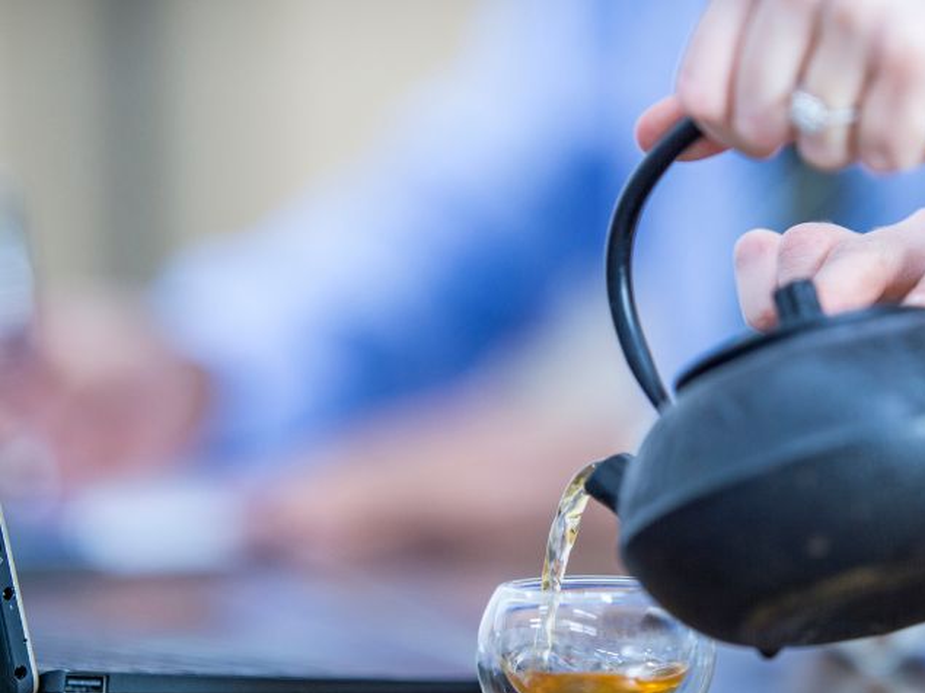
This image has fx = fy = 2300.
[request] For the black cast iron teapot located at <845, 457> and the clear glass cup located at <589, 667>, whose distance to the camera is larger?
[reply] Comparing the black cast iron teapot located at <845, 457> with the clear glass cup located at <589, 667>, the object at greater depth is the clear glass cup.
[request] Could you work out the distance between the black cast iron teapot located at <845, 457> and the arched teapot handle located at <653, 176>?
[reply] The arched teapot handle located at <653, 176> lies at a distance from the black cast iron teapot located at <845, 457> of about 12.8 centimeters.
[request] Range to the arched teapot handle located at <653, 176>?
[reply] The camera sees the arched teapot handle located at <653, 176> at a depth of 69.1 centimeters.
